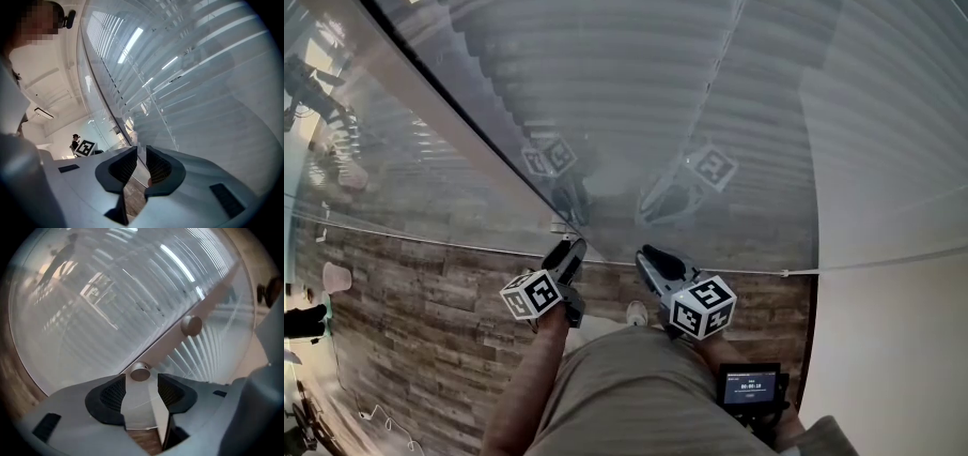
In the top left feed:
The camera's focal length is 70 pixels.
[request] How far off is the point at (177, 125) from whoever took this picture in millimeters? Use a full sentence.
[reply] The z-distance from the camera to the point at (177, 125) is 110 mm.
[request] How far off is the blinds at (199, 80) from whoever took this picture in millimeters? Use a full sentence.
[reply] The z-distance from the camera to the blinds at (199, 80) is 64 mm.
[request] How far off is the point at (159, 72) from whoever took this picture in millimeters? Use a full sentence.
[reply] The z-distance from the camera to the point at (159, 72) is 96 mm.
[request] How far off is the point at (115, 90) from whoever took this picture in millimeters? Use a full sentence.
[reply] The z-distance from the camera to the point at (115, 90) is 205 mm.
[request] How far off is the point at (194, 121) from whoever took this picture in millimeters? Use a full sentence.
[reply] The z-distance from the camera to the point at (194, 121) is 88 mm.
[request] How far off is the point at (145, 85) from whoever took this picture in millimeters? Use a full sentence.
[reply] The z-distance from the camera to the point at (145, 85) is 124 mm.
[request] Identify whichever of the point at (158, 132) and the point at (106, 68) lies farther from the camera. Use a full sentence.
[reply] Measured from the camera, the farther of the point at (158, 132) and the point at (106, 68) is the point at (106, 68).
[request] So how far is the blinds at (199, 80) from the point at (177, 125) in millimeters? Use a full sentence.
[reply] In the real scene, the blinds at (199, 80) and the point at (177, 125) are separated by 79 mm, point to point.
